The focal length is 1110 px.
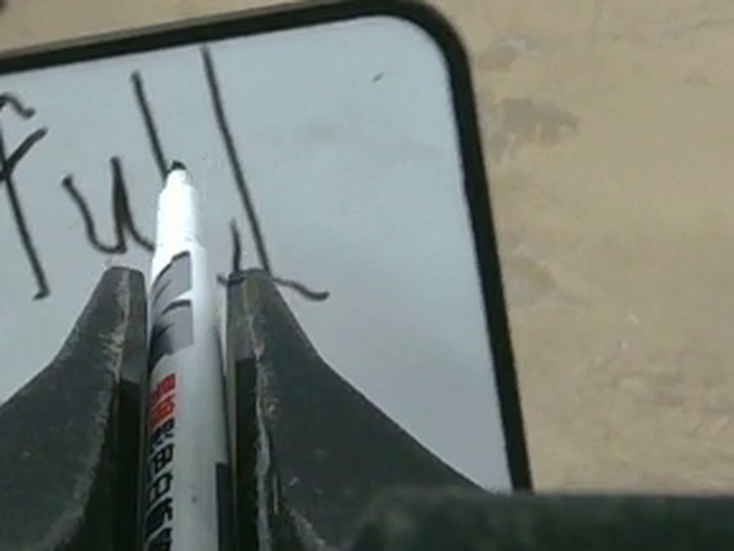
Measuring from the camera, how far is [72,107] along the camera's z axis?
10.64 inches

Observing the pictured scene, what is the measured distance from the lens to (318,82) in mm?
260

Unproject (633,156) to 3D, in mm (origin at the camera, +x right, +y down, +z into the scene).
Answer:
(109, -51, 477)

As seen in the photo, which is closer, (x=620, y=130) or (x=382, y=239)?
(x=382, y=239)

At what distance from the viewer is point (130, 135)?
0.27 m

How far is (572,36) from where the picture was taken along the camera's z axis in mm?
522

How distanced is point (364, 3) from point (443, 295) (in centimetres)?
7.7

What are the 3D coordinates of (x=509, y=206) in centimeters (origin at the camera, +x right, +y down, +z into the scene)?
(5.7, -2.9, 47.2)

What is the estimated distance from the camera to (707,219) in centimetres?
45.3

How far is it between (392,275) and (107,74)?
0.286ft

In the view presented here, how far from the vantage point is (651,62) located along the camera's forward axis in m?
0.51

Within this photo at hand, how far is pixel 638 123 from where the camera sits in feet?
1.60

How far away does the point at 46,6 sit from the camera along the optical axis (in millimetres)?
616

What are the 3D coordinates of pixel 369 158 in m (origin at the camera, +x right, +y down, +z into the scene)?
(0.000, -0.028, 0.268)

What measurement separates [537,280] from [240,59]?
0.22 m

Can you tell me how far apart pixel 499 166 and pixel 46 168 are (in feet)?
0.82

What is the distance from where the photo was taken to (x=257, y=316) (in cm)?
13.1

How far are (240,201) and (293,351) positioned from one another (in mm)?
157

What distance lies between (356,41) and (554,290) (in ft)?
0.70
